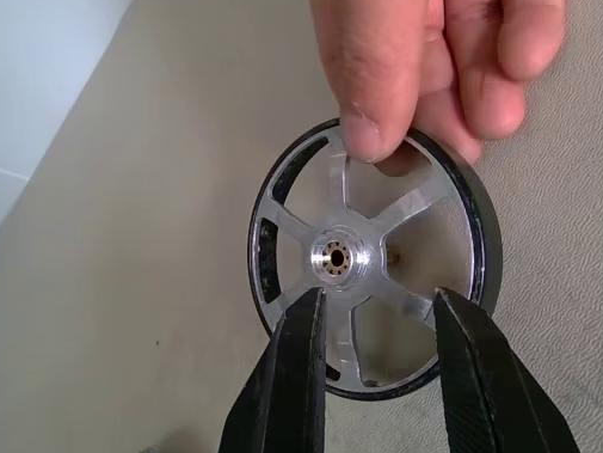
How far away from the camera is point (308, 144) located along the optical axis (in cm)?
14.2

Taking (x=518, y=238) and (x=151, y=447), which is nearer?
(x=518, y=238)

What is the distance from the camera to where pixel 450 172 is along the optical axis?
0.121m

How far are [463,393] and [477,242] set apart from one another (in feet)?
0.162

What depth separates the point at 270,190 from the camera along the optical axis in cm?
14.6

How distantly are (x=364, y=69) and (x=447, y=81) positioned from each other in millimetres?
46

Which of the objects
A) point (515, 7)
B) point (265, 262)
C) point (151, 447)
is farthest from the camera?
point (151, 447)

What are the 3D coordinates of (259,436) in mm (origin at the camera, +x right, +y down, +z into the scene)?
(-6, 28, 64)

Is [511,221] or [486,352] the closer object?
[486,352]

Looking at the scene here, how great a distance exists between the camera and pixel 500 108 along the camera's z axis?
0.402 feet

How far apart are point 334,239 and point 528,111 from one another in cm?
6.7

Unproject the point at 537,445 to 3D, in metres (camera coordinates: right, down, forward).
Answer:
(0.032, 0.030, 0.061)

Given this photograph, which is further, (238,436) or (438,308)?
(438,308)

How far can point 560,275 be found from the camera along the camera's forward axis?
112 millimetres

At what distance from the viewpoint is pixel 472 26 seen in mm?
132

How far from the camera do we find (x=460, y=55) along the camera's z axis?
13.3cm

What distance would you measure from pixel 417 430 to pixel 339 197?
6.8 cm

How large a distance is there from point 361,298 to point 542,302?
46mm

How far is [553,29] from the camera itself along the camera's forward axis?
11.6cm

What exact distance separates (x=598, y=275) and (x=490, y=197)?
0.117 ft

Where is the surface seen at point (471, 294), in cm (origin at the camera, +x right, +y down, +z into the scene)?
(4.2, 1.7, 11.5)

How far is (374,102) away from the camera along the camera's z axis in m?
0.104

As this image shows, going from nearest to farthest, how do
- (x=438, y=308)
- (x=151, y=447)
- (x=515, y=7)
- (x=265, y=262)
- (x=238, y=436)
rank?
(x=238, y=436)
(x=438, y=308)
(x=515, y=7)
(x=265, y=262)
(x=151, y=447)
